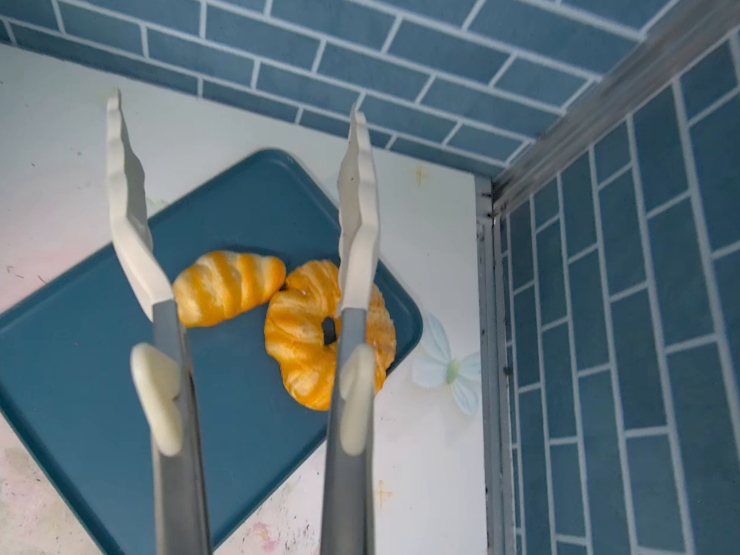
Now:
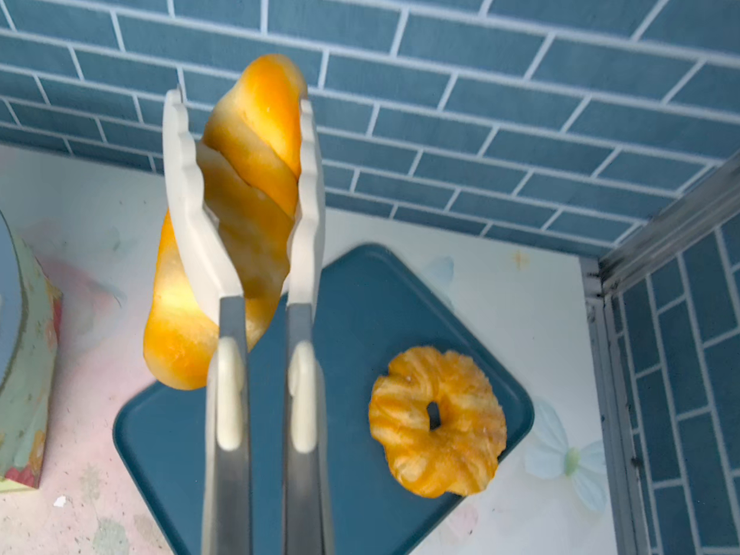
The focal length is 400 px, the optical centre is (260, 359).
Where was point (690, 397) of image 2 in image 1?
[554, 309]
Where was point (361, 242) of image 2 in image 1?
[262, 148]
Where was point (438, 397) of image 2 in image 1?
[333, 312]
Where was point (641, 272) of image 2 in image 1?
[526, 192]
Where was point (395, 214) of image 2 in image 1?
[300, 120]
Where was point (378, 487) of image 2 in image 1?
[272, 402]
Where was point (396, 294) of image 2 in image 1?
[297, 206]
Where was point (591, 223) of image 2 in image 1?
[487, 140]
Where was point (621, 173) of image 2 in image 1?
[515, 84]
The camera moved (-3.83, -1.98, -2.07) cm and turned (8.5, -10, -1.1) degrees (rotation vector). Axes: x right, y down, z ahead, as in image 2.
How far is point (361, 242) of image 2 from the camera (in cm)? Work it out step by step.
Same point in image 1: (262, 148)
Lens distortion: small, but non-square pixels can throw off triangulation
Depth ≈ 51.8 cm
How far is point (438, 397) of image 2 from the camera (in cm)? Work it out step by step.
Same point in image 1: (333, 312)
Lens distortion: small
With the camera's turn undone = (333, 312) rotated by (-8.5, 10, 1.1) degrees = (408, 373)
Shift in x = 408 − 438 = -30 px
Pixels from centre = 408 − 260 = 148 px
Depth = (focal length × move right − pixels from centre × move ahead) ÷ shift = (400 × (-3.83) − 148 × (-2.07)) ÷ (-30) = (-1532 − (-306.36)) ÷ (-30) = -1225.64 ÷ (-30) = 40.9 cm
